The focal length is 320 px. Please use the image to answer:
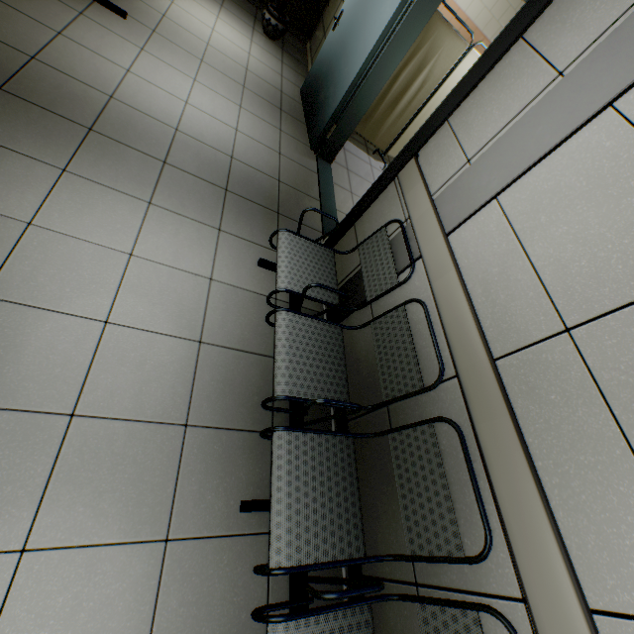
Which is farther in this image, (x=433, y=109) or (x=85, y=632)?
(x=433, y=109)

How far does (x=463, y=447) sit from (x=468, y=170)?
4.70ft

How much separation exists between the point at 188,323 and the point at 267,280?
75 cm

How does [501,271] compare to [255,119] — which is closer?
[501,271]

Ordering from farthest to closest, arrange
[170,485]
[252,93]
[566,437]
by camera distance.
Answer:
[252,93], [170,485], [566,437]

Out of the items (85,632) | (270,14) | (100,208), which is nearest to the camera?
(85,632)

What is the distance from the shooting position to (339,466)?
153cm

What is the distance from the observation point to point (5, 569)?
44.8 inches

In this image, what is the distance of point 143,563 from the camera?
4.39 ft

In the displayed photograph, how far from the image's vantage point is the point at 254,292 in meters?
2.37

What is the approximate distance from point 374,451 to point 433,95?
181 inches

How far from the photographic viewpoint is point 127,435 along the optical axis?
1.52 m

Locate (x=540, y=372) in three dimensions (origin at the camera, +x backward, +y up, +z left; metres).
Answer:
(-1.21, -0.21, -0.86)

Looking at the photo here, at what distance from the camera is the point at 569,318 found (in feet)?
3.87

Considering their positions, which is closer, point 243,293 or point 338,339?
point 338,339

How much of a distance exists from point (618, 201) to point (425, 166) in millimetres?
1189

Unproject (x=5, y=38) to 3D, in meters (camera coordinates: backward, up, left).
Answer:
(-2.28, 2.01, 2.24)

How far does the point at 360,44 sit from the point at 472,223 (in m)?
2.90

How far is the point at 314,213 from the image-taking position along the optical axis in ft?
10.9

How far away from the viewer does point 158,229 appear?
2188 millimetres

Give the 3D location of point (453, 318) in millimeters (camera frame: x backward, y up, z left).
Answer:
(-1559, -7, -670)

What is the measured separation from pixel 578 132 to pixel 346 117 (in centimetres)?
278

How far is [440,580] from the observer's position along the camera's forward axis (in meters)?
1.34
